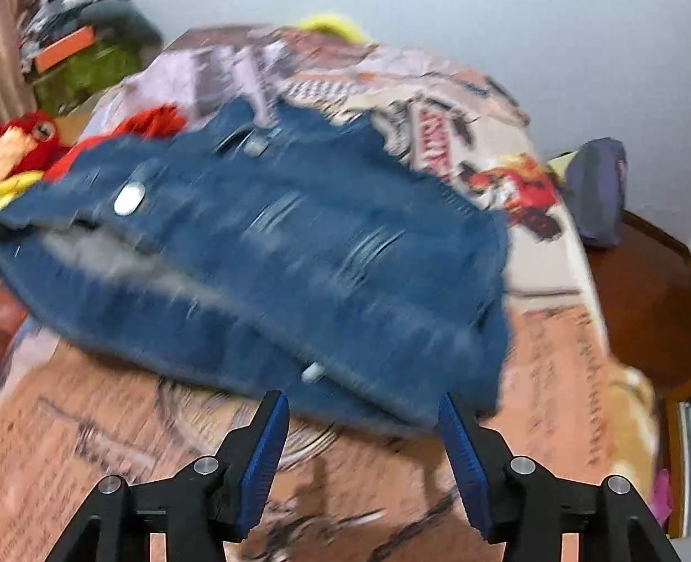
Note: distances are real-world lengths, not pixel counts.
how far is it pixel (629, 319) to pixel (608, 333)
17.7 cm
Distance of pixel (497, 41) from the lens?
97.3 cm
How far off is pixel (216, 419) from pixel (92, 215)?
15.0 cm
